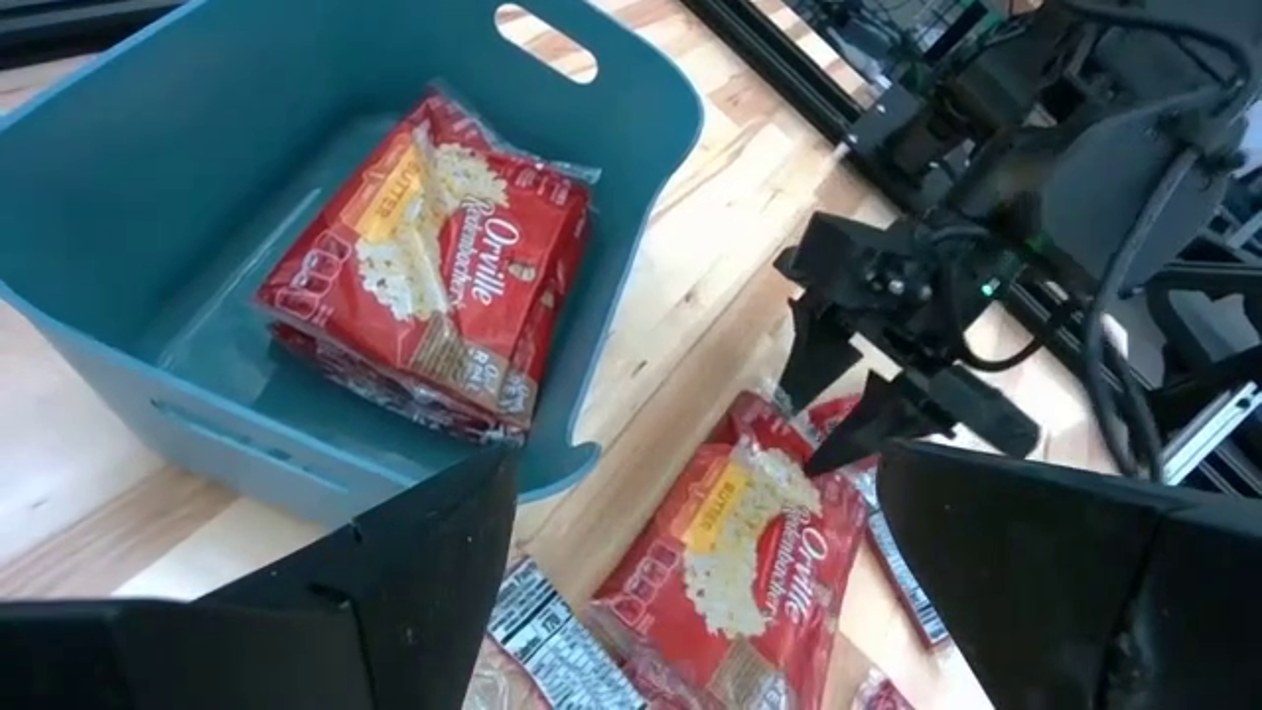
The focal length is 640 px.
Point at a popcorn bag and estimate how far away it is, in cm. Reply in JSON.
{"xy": [415, 288], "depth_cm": 28.1}
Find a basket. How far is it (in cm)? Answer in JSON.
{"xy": [182, 156], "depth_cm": 24.5}
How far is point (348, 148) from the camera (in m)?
0.37
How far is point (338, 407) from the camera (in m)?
0.30
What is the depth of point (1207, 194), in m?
0.25
